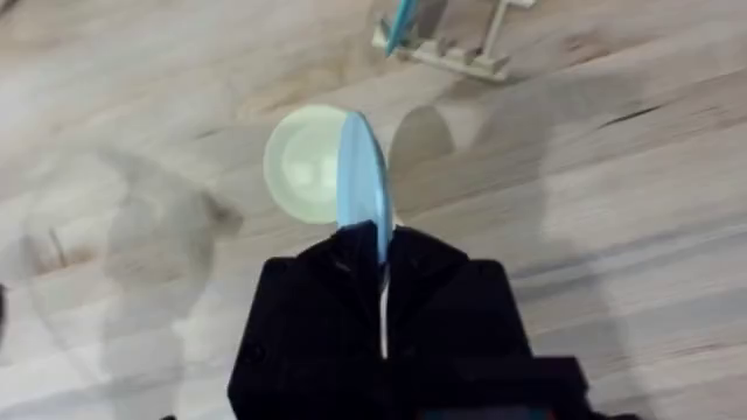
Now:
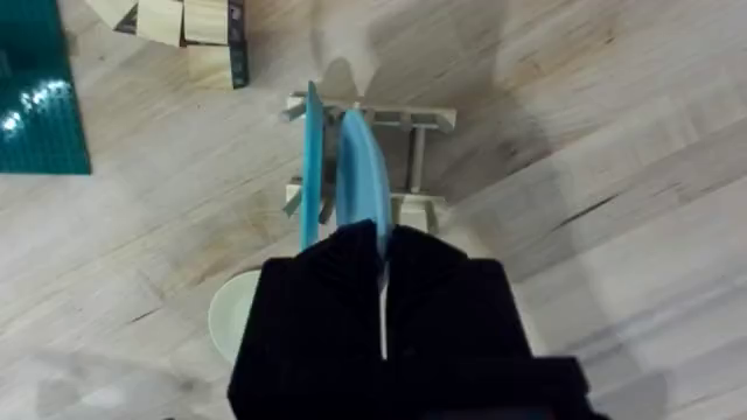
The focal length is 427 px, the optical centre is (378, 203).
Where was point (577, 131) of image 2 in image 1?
[635, 38]
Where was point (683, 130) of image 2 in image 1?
[730, 56]
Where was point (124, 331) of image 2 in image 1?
[187, 145]
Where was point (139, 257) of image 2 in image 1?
[227, 75]
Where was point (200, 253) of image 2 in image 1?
[280, 83]
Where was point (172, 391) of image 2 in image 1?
[206, 217]
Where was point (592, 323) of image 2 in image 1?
[618, 233]
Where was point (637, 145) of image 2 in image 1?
[687, 62]
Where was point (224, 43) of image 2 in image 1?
out of view
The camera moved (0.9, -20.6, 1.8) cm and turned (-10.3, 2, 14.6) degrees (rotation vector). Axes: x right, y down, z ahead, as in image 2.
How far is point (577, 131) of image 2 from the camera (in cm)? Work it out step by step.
Match in image 1: (635, 38)
Lens distortion: small
Corrected for the turn = (635, 38) rotated by (10.3, -2, -14.6) degrees = (577, -119)
Parallax in y = -119 − 131 = -250 px
Pixels from centre = -119 − 203 = -322 px
Depth = (focal length × move down − pixels from centre × move ahead) ÷ parallax = (427 × (-20.6) − (-322) × 1.8) ÷ (-250) = (-8796.2 − (-579.6)) ÷ (-250) = -8216.6 ÷ (-250) = 32.9 cm
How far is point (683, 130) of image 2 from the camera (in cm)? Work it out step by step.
Match in image 1: (730, 56)
Lens distortion: small
Corrected for the turn = (730, 56) rotated by (10.3, -2, -14.6) degrees = (679, -122)
Parallax in y = -122 − 130 = -252 px
Pixels from centre = -122 − 203 = -325 px
Depth = (focal length × move down − pixels from centre × move ahead) ÷ parallax = (427 × (-20.6) − (-325) × 1.8) ÷ (-252) = (-8796.2 − (-585)) ÷ (-252) = -8211.2 ÷ (-252) = 32.6 cm
